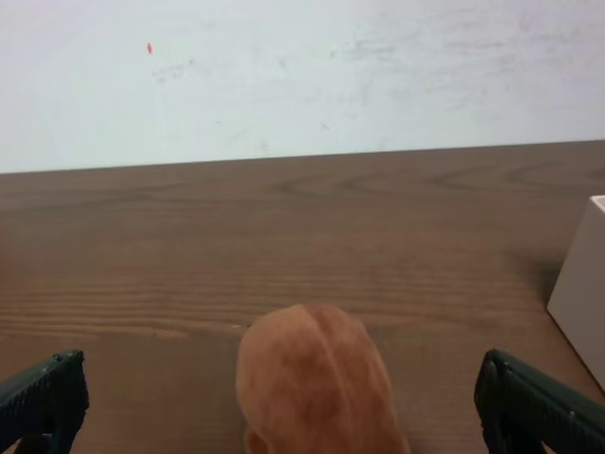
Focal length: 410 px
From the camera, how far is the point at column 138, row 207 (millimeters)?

509

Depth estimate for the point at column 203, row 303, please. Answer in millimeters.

357

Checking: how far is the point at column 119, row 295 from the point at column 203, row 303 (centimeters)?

8.4

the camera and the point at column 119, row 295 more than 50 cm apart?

nope

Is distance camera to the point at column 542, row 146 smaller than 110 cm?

yep

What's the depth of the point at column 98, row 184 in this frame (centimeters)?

56.8

